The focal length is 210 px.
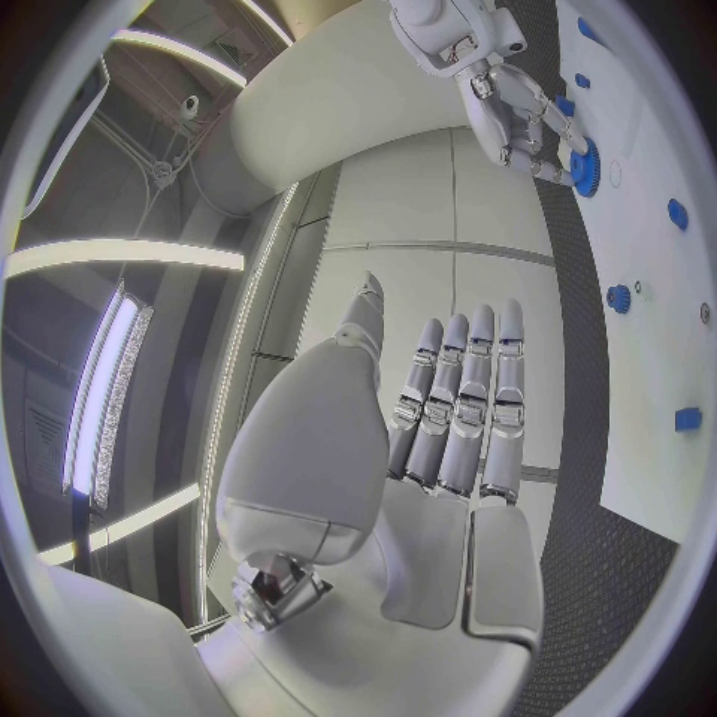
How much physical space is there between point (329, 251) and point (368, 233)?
11.00 inches

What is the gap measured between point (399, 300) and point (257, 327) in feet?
4.51

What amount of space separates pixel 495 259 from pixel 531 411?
0.58 m

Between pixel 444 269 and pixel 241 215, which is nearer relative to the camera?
pixel 444 269

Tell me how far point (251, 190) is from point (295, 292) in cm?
88.7

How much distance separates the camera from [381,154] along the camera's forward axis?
4.083 feet

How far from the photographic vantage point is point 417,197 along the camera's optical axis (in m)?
1.03

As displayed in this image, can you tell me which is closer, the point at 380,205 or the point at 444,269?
the point at 444,269

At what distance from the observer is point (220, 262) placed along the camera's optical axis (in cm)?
126.3

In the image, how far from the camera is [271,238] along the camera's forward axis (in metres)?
1.57

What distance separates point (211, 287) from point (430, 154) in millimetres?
2014

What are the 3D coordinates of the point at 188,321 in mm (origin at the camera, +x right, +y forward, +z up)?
(-1517, 1391, 288)

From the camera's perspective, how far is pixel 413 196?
1046 millimetres

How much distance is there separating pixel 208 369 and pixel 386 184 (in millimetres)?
1828

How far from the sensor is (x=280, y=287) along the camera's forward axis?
179.5 cm

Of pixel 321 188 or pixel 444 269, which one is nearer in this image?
pixel 444 269

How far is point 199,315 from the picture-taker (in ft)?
4.82

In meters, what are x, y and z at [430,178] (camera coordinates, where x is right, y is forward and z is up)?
(0.428, 1.012, 0.911)

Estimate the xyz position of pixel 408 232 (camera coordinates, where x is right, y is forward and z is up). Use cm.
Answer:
(25.9, 101.6, 57.8)

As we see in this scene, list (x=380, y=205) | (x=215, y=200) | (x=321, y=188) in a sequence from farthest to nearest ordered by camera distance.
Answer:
(x=321, y=188) > (x=215, y=200) > (x=380, y=205)

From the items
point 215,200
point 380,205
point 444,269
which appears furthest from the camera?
point 215,200

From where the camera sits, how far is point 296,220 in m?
1.93

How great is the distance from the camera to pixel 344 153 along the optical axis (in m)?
1.12
